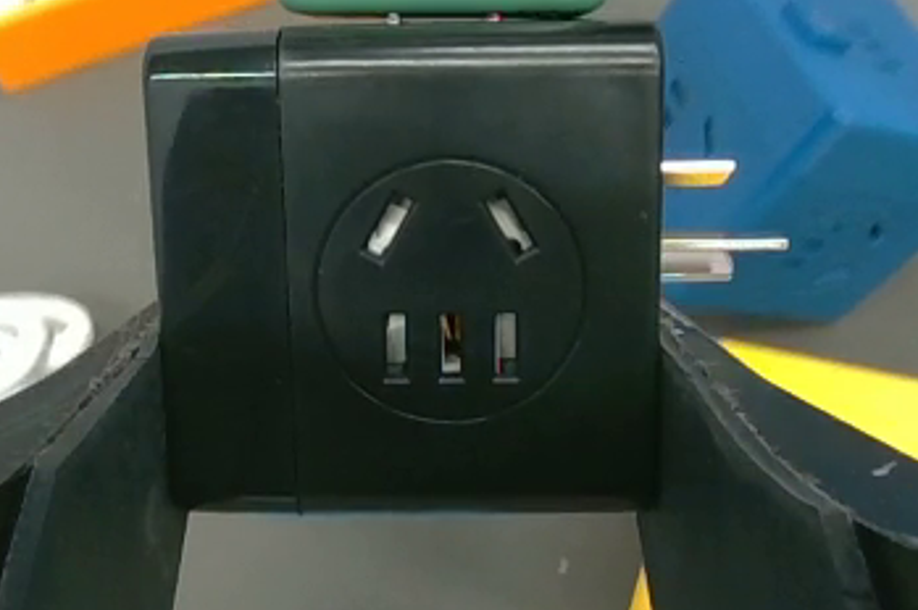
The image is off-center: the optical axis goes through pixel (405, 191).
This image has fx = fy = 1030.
Question: xyz of the black cube socket relative to the camera, in centimetres, axes x right, y forward, z up.
Answer: 0.0, 11.7, -0.3

